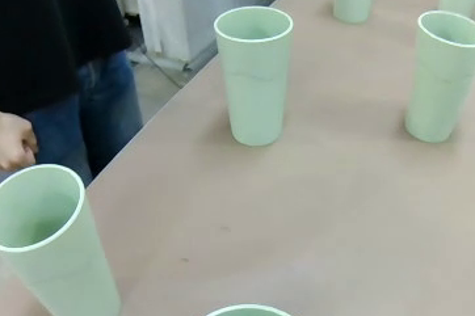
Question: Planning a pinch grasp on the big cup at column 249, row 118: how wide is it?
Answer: 0.073 m

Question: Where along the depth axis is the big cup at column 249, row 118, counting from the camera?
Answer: 0.573 m

